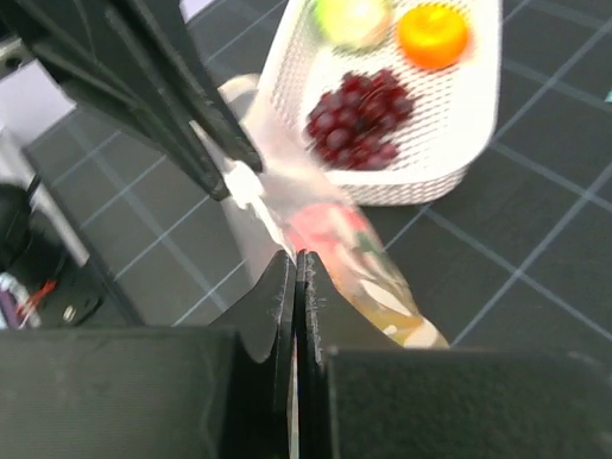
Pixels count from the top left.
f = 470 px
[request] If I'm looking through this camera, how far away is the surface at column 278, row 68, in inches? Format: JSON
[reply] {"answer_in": 21.0}
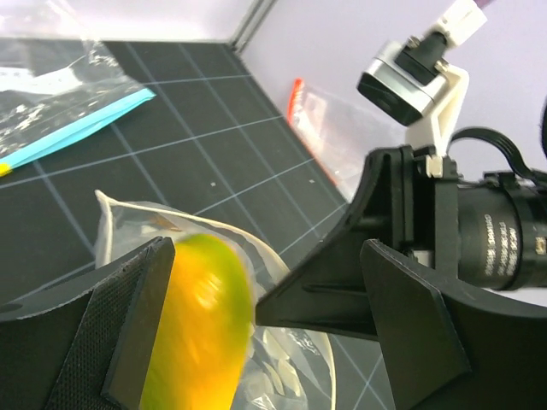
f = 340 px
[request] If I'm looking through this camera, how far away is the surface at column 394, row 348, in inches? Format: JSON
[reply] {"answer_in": 4.5}
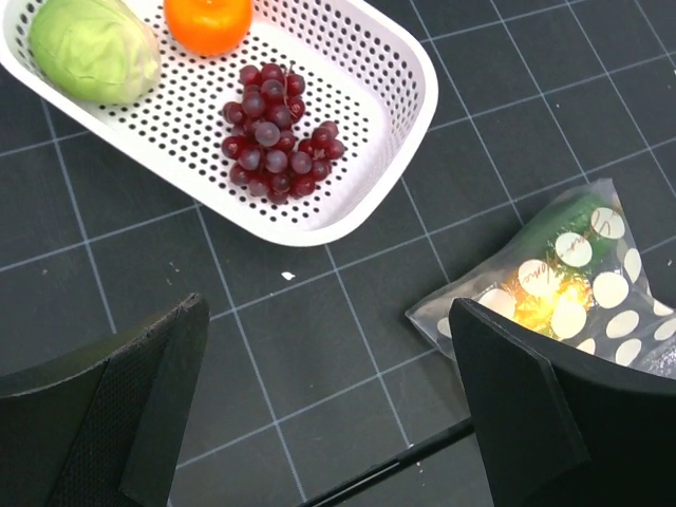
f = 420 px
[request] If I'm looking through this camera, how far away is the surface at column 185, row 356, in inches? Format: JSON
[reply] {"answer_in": 4.9}
